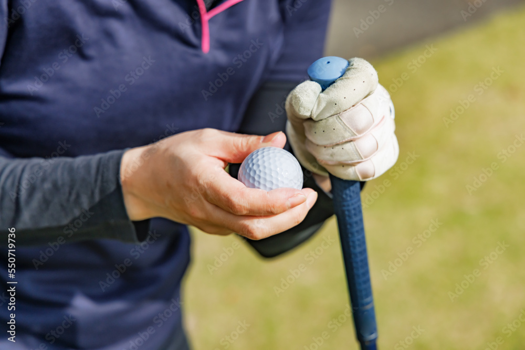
- What would you say the width of the white golf glove seen at [343, 125] is? Reply in plain English.
- It measures about 82 mm.
- Compute the real length of the dimpled golf ball seen at [271, 170]. Reply in plain English.
- Around 43 mm, longest side.
- How long is the blue grip end cap in actual size? Reply in plain English.
- My estimate is 28 mm.
